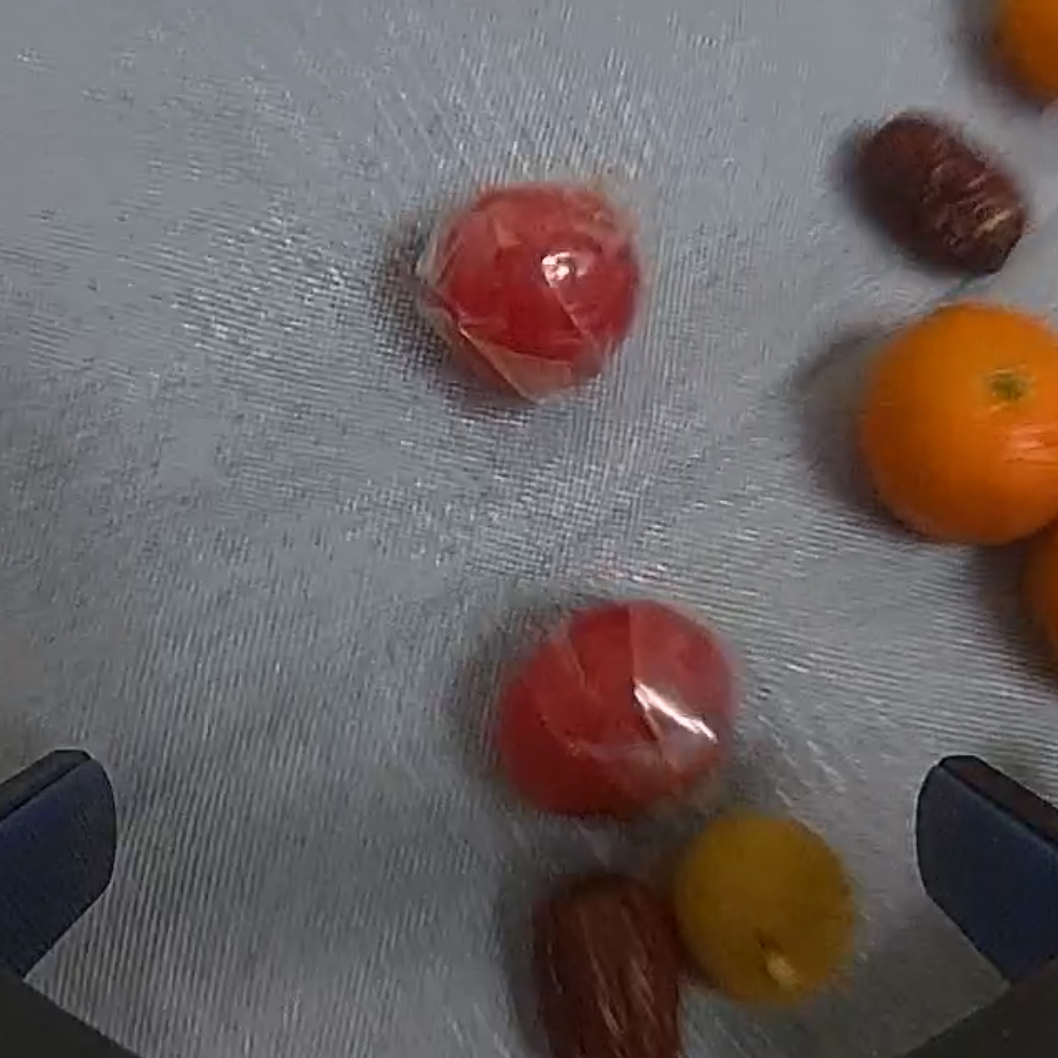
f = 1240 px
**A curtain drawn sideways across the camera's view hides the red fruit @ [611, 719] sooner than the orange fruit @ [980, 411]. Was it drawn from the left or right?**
Left.

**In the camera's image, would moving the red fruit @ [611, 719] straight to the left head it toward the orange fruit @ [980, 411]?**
No.

